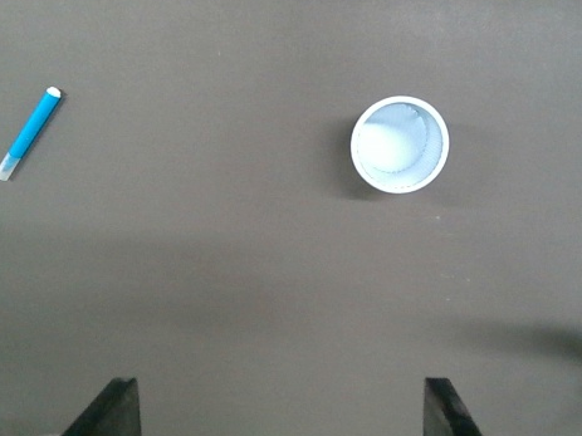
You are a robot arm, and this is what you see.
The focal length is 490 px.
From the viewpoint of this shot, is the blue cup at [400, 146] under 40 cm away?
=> no
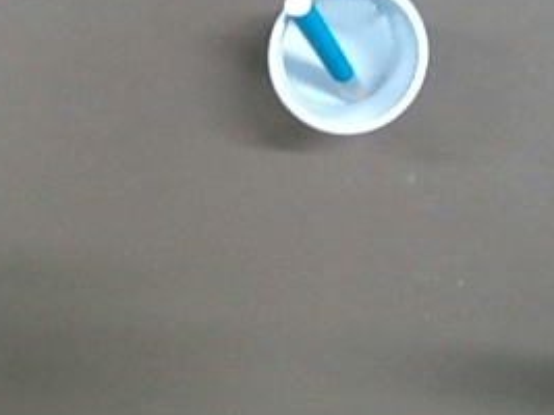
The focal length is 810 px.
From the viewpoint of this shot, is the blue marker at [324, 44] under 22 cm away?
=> no
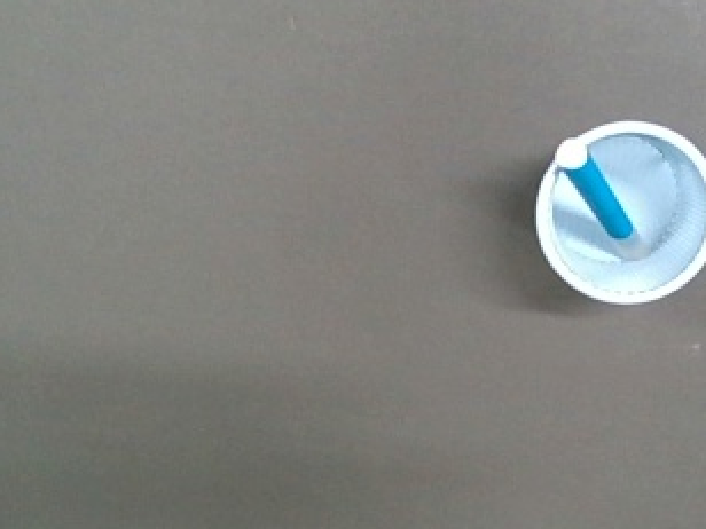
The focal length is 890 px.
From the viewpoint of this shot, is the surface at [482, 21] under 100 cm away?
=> yes
